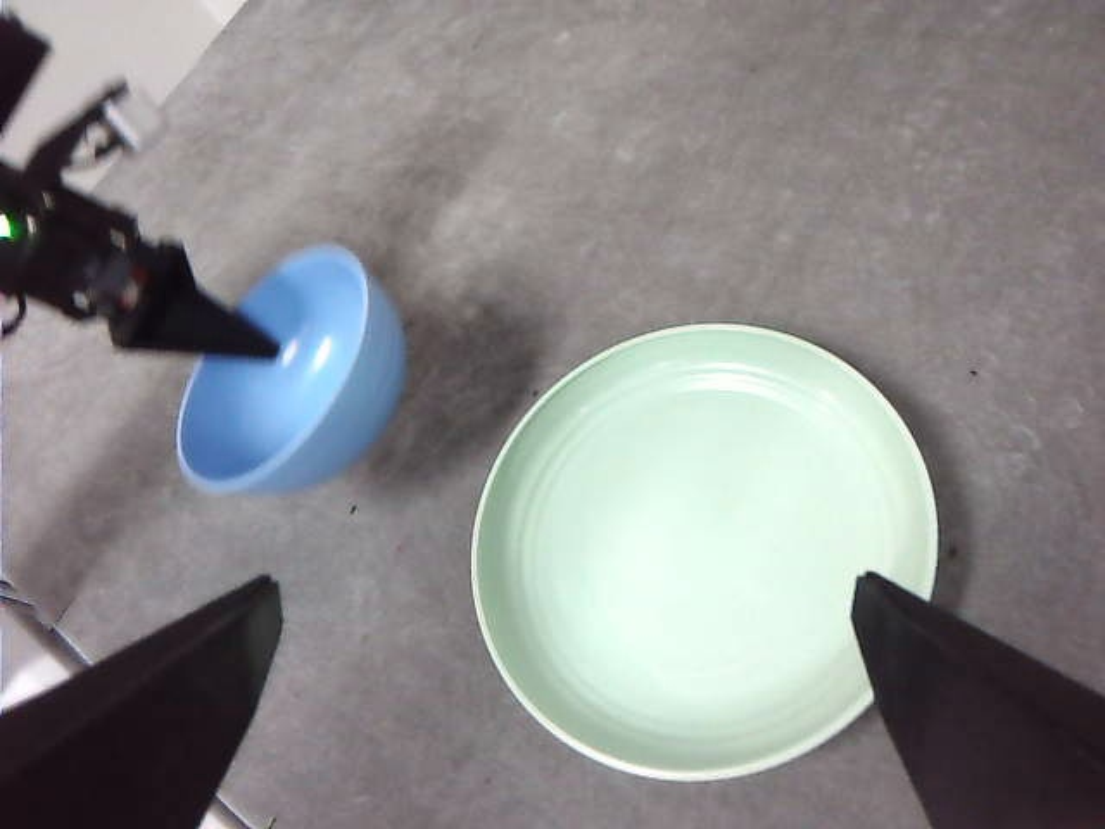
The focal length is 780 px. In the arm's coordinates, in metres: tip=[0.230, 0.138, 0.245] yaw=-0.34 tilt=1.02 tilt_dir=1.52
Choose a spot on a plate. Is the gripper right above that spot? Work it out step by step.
Plate: at (705, 544)
Where the gripper would land: (812, 790)
Offset right in the picture: about -0.028 m
Offset up in the picture: about 0.098 m
Picture right, in the arm's axes = (cos(yaw), sin(yaw)) = (cos(-0.34), sin(-0.34)) = (0.943, -0.333)
Picture up, in the arm's axes = (-sin(yaw), cos(yaw)) = (0.333, 0.943)
Move = offset right * picture right + offset up * picture up = -0.028 * (0.943, -0.333) + 0.098 * (0.333, 0.943) = (0.006, 0.102) m
Goal = tip + move = (0.230, 0.138) + (0.006, 0.102) = (0.236, 0.240) m
Distance to move = sqrt(0.006^2 + 0.102^2) = 0.102 m
Lined up (within 0.02 m)? 0.102 >= 0.02, so no
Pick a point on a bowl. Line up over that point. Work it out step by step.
Bowl: at (296, 370)
Where the gripper would land: (812, 790)
Offset right in the picture: about -0.242 m
Offset up in the picture: about 0.222 m
Picture right, in the arm's axes = (cos(yaw), sin(yaw)) = (cos(-0.34), sin(-0.34)) = (0.943, -0.333)
Picture up, in the arm's axes = (-sin(yaw), cos(yaw)) = (0.333, 0.943)
Move = offset right * picture right + offset up * picture up = -0.242 * (0.943, -0.333) + 0.222 * (0.333, 0.943) = (-0.154, 0.290) m
Goal = tip + move = (0.230, 0.138) + (-0.154, 0.290) = (0.076, 0.428) m
Distance to move = sqrt((-0.154)^2 + 0.290^2) = 0.328 m
Lined up to begin with (within 0.02 m)? 0.328 >= 0.02, so no
